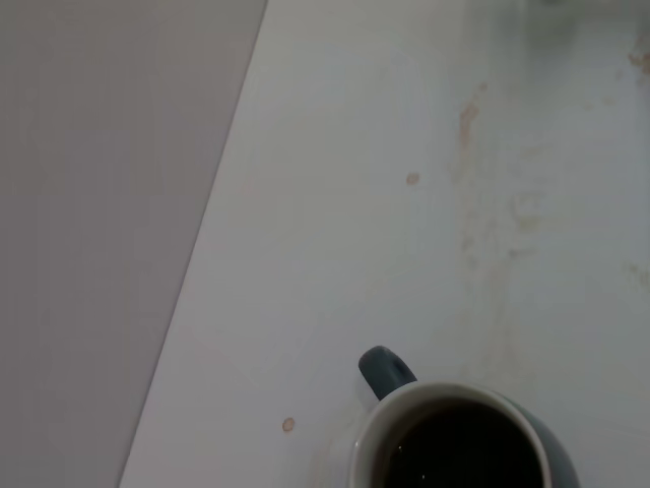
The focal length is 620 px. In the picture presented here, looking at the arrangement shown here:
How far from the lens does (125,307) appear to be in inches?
16.44

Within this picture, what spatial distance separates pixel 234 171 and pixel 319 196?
0.088 metres

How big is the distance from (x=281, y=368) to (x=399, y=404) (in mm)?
134

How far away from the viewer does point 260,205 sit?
47.2 cm

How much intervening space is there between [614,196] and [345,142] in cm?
18.9

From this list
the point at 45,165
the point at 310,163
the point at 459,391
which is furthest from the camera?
the point at 310,163

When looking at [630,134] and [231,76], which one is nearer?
[630,134]

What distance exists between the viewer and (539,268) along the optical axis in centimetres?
36.0

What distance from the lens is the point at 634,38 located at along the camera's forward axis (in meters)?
0.402

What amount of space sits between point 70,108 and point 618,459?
35.7cm

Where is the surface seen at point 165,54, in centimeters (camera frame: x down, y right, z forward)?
(-14.0, -11.2, 45.4)

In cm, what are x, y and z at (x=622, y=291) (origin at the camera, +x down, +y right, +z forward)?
(2.4, 16.3, 33.6)

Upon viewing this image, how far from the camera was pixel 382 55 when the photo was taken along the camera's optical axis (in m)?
0.489

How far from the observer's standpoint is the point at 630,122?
377 millimetres

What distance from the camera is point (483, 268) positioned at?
37.4cm

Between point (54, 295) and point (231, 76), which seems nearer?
point (54, 295)

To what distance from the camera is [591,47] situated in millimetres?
412

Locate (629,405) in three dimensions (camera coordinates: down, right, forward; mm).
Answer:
(79, 154, 310)

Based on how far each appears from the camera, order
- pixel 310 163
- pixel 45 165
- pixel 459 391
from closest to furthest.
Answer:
pixel 459 391 → pixel 45 165 → pixel 310 163

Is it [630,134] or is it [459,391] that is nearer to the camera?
[459,391]

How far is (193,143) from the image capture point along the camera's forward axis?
18.97 inches

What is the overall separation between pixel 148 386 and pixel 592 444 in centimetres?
28.6

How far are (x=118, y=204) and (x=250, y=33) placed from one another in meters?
0.229
